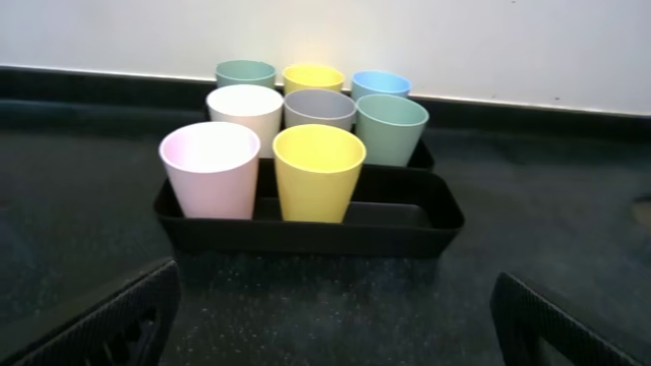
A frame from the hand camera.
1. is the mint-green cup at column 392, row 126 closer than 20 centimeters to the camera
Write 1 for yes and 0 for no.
0
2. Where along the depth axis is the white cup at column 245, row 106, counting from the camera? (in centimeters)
35.3 centimeters
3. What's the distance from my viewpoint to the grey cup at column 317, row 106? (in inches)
14.7 inches
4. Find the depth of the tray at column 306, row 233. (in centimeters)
27.2 centimeters
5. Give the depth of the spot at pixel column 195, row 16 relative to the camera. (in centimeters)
43.3 centimeters
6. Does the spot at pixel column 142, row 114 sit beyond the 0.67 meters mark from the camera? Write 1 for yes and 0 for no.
0
